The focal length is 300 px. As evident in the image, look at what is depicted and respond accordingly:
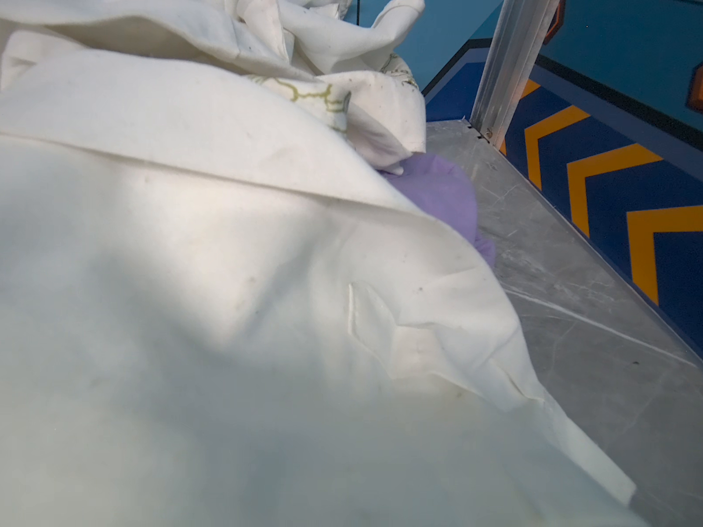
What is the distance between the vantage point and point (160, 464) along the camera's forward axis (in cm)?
5.9

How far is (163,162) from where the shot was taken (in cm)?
6.9

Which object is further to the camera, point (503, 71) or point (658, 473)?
point (503, 71)

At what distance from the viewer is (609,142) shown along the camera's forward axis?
311 millimetres

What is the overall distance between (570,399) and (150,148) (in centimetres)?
23.4

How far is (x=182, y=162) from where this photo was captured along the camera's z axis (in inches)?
2.76

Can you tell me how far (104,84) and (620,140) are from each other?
396 millimetres

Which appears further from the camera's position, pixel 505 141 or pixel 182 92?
pixel 505 141

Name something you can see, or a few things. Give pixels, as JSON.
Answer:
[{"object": "cloth", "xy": [439, 191]}]

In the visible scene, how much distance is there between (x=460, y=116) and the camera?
18.26 inches

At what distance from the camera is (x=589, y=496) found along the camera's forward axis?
6.6 centimetres

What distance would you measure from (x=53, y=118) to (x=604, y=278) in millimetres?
323

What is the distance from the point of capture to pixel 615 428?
0.177m

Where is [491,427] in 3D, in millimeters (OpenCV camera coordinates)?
(39, 43, 89)

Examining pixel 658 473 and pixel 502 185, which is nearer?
pixel 658 473

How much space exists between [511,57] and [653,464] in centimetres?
40.7

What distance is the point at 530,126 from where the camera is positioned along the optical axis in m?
0.402

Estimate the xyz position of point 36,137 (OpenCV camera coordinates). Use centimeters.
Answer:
(-7.5, -2.8, 6.3)
